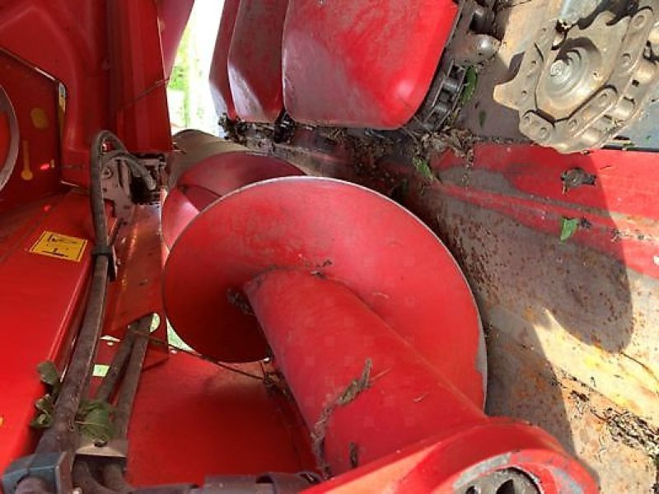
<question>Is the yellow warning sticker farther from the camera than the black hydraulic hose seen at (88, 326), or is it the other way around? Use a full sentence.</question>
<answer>Checking the yellow warning sticker against the black hydraulic hose seen at (88, 326), the farther from the camera turns out to be the yellow warning sticker.</answer>
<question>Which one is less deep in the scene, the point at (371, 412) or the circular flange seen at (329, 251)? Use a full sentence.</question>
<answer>Of the two, the point at (371, 412) and the circular flange seen at (329, 251), the one nearest the camera is the point at (371, 412).</answer>
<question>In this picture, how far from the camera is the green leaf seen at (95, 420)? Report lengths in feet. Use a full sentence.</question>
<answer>Relative to the camera, the green leaf seen at (95, 420) sits at a depth of 4.0 ft.</answer>
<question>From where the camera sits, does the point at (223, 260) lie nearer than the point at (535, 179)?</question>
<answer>no</answer>
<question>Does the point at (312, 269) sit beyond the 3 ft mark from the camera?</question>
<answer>yes</answer>
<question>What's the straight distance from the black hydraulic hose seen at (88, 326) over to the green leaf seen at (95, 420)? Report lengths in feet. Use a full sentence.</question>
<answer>From the black hydraulic hose seen at (88, 326) to the green leaf seen at (95, 420) it is 0.6 ft.</answer>
